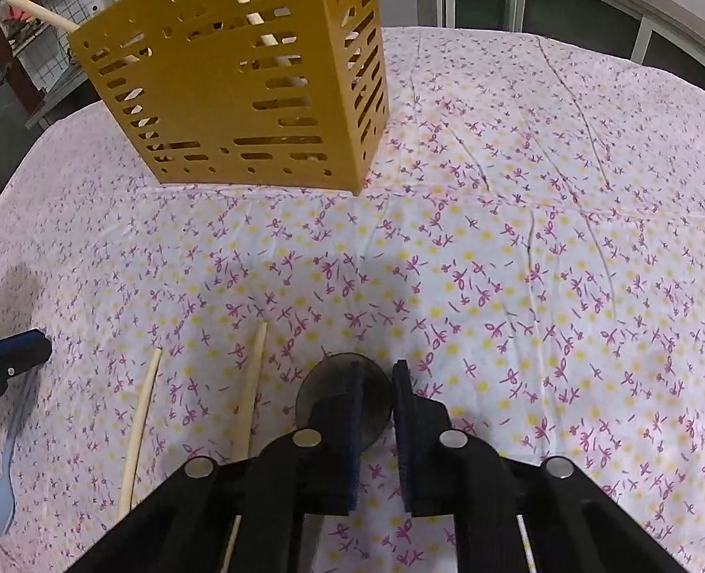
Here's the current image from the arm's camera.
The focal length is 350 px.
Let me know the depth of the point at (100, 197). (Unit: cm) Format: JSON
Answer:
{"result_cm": 21.5}
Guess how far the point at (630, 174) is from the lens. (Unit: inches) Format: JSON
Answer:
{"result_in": 5.9}
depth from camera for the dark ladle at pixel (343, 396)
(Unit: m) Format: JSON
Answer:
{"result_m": 0.098}
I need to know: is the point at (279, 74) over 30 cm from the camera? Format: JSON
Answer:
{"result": false}
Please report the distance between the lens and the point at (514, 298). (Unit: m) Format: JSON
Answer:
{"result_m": 0.132}
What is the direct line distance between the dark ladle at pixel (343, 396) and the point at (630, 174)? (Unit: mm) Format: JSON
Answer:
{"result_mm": 201}
